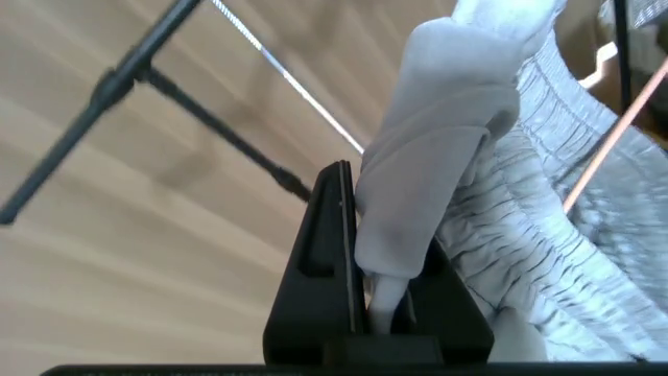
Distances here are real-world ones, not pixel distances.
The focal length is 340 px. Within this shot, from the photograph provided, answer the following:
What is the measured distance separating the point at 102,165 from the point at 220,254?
374 millimetres

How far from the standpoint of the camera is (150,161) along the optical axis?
0.701 m

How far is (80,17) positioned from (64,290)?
0.631 metres

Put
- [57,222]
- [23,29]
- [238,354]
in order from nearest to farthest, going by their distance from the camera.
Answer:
[23,29] < [57,222] < [238,354]

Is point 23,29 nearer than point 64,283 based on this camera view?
Yes

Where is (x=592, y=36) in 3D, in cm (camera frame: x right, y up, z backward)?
(78.5, 45.2, -98.6)

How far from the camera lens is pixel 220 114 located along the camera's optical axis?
0.720m

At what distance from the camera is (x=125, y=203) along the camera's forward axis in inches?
28.94

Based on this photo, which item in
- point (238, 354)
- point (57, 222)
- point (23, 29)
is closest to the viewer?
point (23, 29)

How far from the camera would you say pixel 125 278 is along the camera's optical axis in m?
0.852

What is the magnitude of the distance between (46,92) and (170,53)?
0.686 feet

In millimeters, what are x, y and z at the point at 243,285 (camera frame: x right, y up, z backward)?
(-258, -297, -1033)

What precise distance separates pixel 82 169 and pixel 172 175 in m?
0.162

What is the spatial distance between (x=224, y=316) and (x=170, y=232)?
40.6cm

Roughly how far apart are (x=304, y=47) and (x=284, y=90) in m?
0.097

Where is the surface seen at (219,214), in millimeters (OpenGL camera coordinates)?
(-271, -65, -847)

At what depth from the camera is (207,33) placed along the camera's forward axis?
2.017 ft

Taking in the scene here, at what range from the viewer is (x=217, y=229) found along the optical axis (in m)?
0.870

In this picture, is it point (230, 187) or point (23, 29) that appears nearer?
point (23, 29)

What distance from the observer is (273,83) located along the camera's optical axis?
71.5 cm

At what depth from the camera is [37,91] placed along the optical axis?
21.95 inches

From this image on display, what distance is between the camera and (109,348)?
96.7 cm

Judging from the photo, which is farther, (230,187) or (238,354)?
(238,354)
